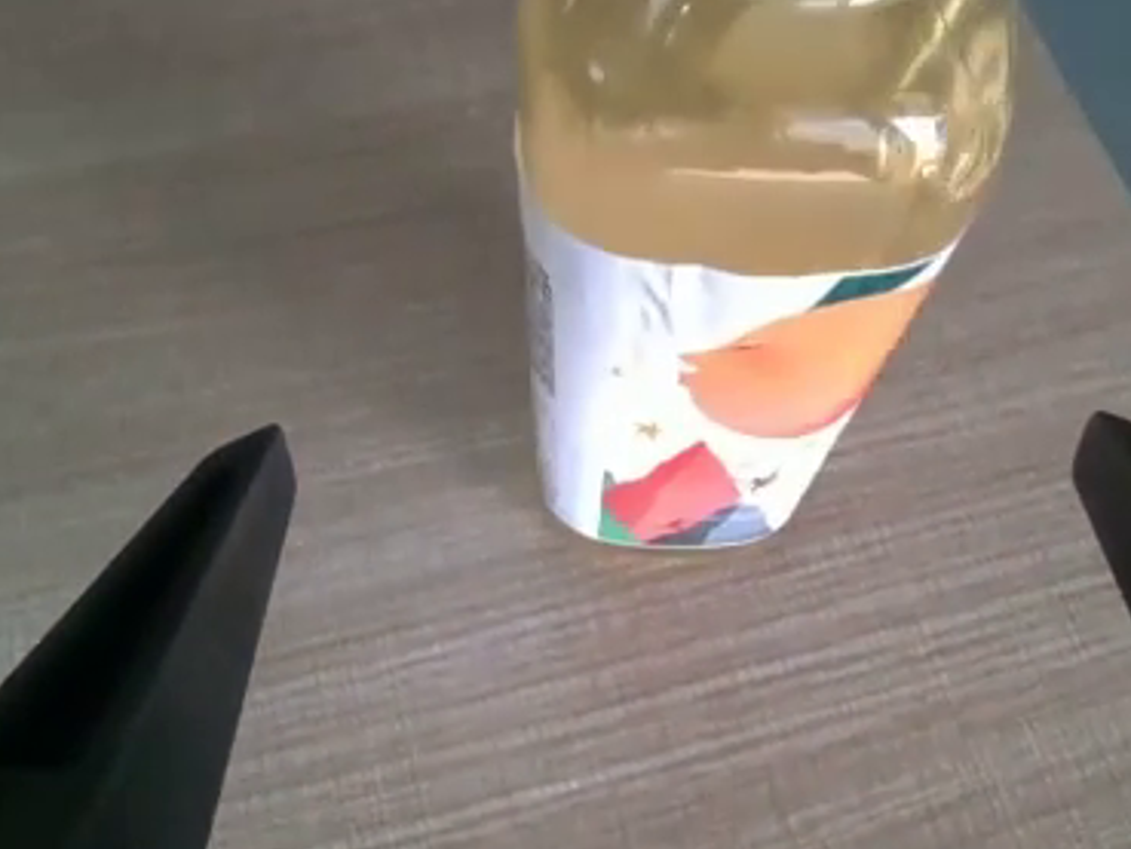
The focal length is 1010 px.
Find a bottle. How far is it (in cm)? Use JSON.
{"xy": [764, 114], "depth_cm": 11.8}
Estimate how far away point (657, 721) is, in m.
0.24
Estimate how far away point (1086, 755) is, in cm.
24.3
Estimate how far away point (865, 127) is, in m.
0.12
